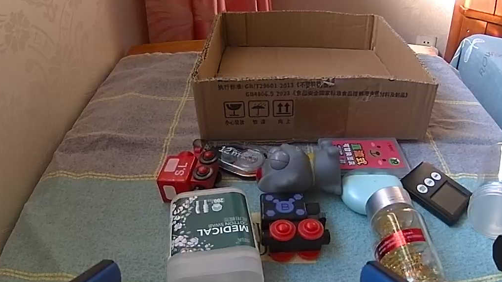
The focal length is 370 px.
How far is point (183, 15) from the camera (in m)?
0.675
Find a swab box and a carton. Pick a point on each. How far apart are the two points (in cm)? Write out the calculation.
Swab box: at (213, 248), depth ≈ 24.2 cm
Carton: at (314, 82), depth ≈ 33.8 cm
Difference in the image plane ≈ 16.4 cm
Depth difference = 33.8 − 24.2 = 9.6 cm
Straight-line distance = √(difference in the image plane² + depth difference²) = √(16.4² + 9.6²) = 19.0 cm
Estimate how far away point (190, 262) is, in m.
0.236
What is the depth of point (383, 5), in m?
1.146
